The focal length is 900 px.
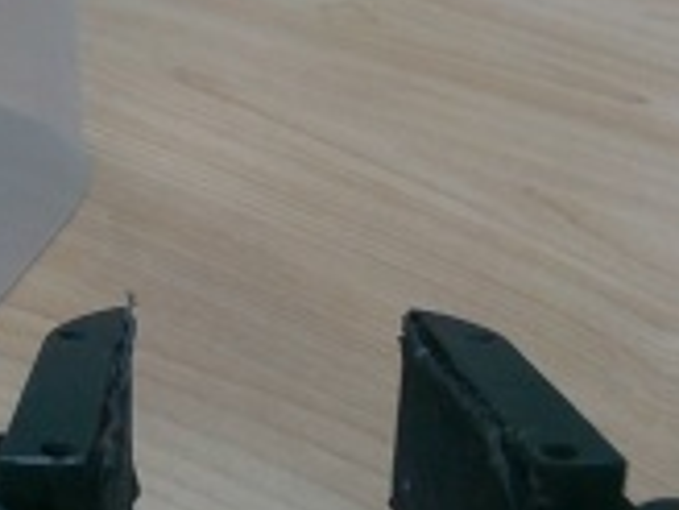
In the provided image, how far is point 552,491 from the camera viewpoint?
0.075m

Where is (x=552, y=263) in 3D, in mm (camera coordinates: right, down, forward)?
(58, 3, 264)

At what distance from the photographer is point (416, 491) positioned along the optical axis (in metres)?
0.101

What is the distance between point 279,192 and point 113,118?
0.059m

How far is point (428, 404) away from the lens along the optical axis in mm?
96

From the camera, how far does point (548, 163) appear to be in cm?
29.0

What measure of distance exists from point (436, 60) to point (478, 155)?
0.149 feet

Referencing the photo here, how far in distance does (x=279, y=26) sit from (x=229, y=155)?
0.066 m

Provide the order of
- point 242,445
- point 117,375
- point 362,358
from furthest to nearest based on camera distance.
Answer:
1. point 362,358
2. point 242,445
3. point 117,375

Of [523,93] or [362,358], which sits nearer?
[362,358]

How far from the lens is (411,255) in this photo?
259 mm

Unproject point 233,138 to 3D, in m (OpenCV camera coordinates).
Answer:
(-0.033, -0.036, 0.280)

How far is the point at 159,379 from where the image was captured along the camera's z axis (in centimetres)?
22.1

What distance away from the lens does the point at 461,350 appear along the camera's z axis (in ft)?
0.315

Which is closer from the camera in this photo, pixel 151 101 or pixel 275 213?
pixel 275 213

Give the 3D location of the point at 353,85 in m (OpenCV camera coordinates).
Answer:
(0.003, -0.055, 0.303)

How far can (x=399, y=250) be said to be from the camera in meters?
0.259

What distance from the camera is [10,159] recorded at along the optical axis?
210 millimetres

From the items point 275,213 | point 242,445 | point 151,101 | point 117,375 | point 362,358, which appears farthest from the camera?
point 151,101

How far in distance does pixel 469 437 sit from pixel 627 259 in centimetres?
19.6

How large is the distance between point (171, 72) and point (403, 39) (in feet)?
0.265

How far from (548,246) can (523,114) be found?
0.055 metres

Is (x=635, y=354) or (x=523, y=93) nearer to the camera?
(x=635, y=354)
